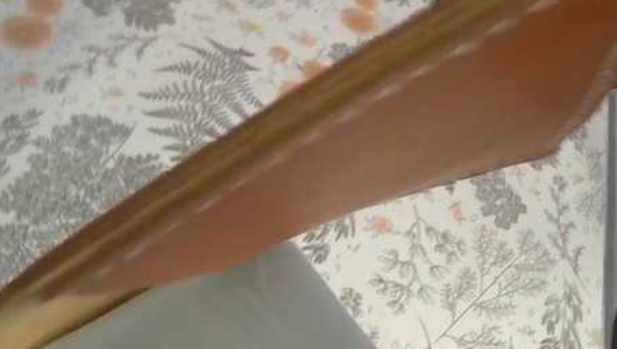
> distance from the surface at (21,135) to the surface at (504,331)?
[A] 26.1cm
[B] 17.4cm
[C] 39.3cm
C
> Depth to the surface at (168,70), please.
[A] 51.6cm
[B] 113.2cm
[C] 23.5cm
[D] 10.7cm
A
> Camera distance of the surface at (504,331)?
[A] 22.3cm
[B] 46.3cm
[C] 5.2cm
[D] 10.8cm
B
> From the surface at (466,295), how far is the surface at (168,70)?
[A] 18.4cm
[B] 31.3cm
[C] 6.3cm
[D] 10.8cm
B
